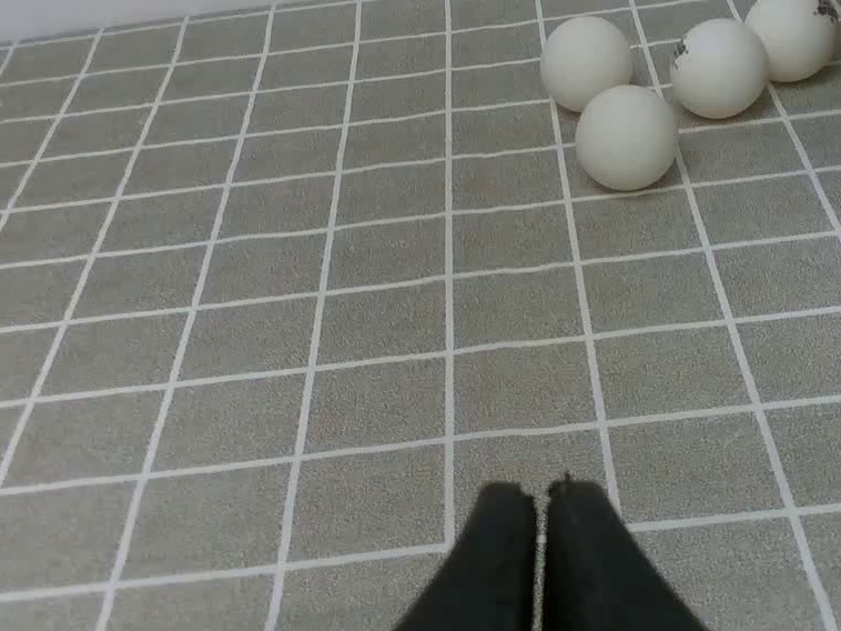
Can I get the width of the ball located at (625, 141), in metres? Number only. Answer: 0.038
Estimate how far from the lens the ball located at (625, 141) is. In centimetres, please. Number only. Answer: 37.8
